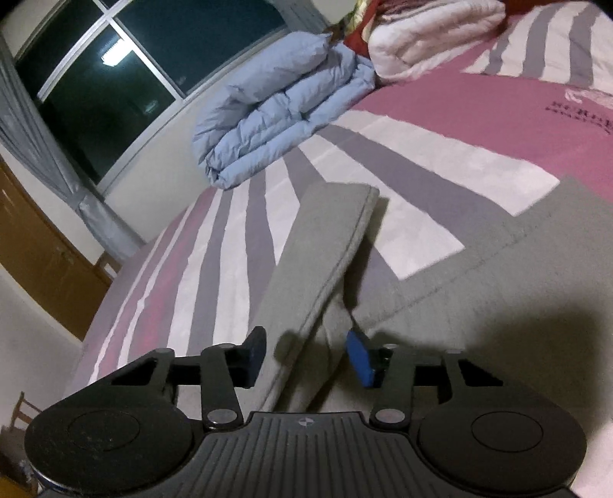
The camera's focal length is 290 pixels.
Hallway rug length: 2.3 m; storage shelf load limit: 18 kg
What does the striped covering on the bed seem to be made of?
Soft woven fabric
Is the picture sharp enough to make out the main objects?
Yes, it's reasonably clear
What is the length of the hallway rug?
2.3 m
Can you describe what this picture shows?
A black two-fingered gripper is in front of a bed with striped bedding and a piece of grey clothing lying on it, with folded quilts and a dark window behind.
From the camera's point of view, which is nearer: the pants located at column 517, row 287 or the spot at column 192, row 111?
pants located at column 517, row 287
